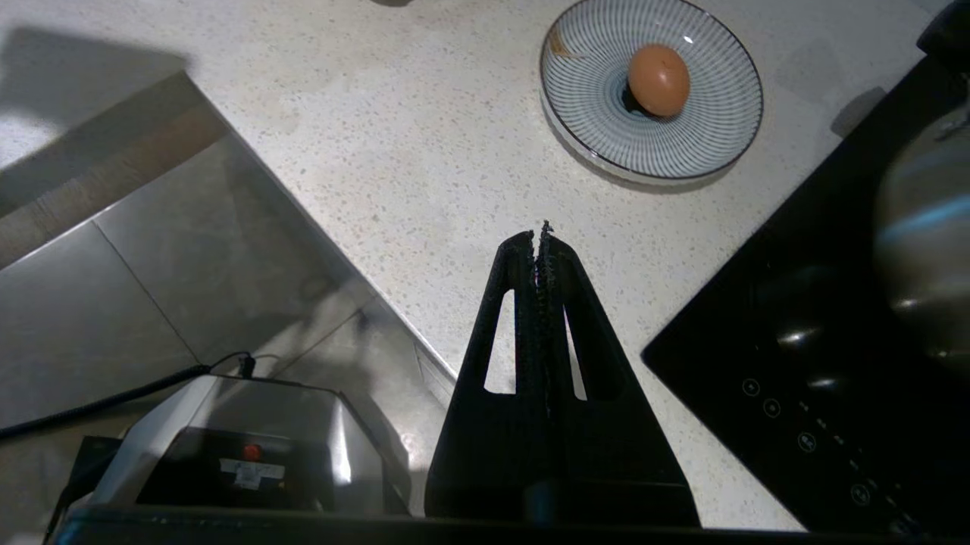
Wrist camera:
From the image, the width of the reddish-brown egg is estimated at 44 millimetres.
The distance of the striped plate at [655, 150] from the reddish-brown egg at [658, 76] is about 54 millimetres.
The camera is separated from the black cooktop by 339 millimetres.
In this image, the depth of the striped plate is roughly 381 millimetres.
